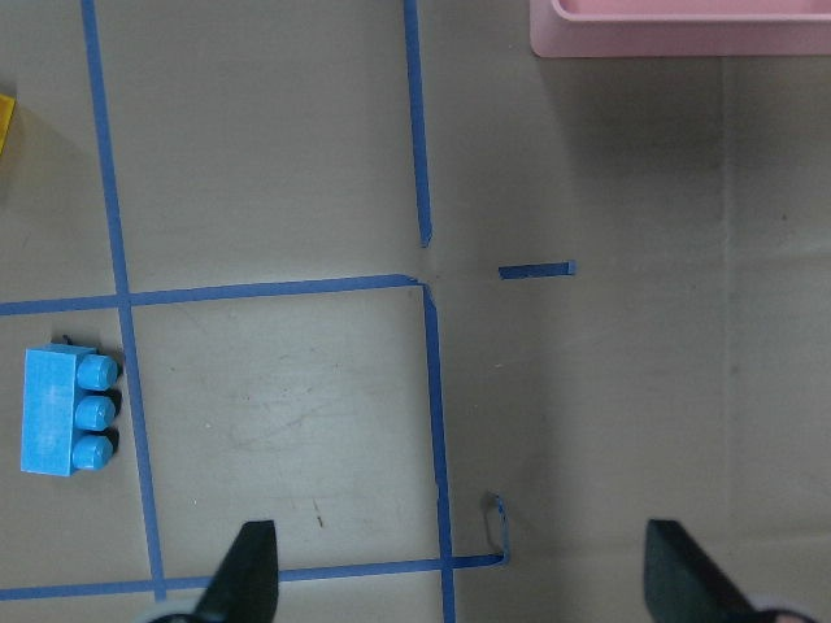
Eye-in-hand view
| forward gap from the gripper tips along the tool axis to the blue brick located at (x=65, y=408) | 28.4 cm. |
| the blue brick located at (x=65, y=408) L/R of the jaws | Left. |
